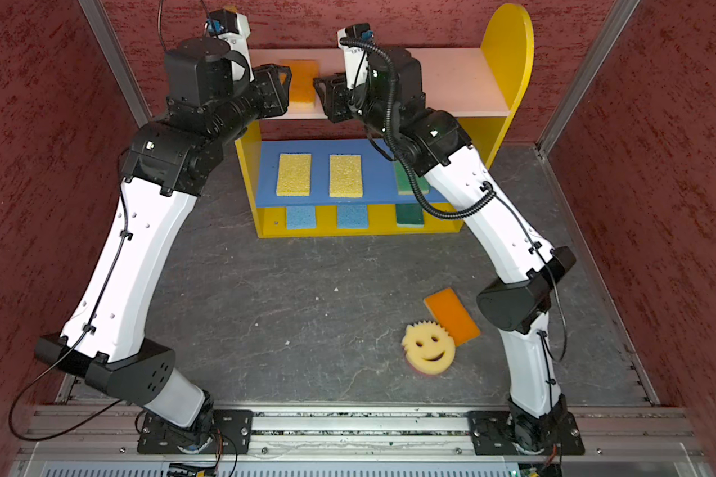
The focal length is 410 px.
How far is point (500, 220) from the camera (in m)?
0.517
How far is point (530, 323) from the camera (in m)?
0.553
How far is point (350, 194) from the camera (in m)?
0.925
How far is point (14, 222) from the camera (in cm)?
71.8
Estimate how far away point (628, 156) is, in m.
0.933
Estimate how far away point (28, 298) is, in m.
0.747
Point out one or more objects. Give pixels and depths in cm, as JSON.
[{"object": "yellow smiley face sponge", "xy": [427, 347], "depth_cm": 82.5}, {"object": "aluminium rail frame", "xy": [638, 464], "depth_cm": 76.7}]
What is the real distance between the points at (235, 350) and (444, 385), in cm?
43.0
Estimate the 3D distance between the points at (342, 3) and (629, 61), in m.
0.674
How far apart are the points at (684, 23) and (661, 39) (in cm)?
5.6
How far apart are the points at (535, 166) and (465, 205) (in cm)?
77.8
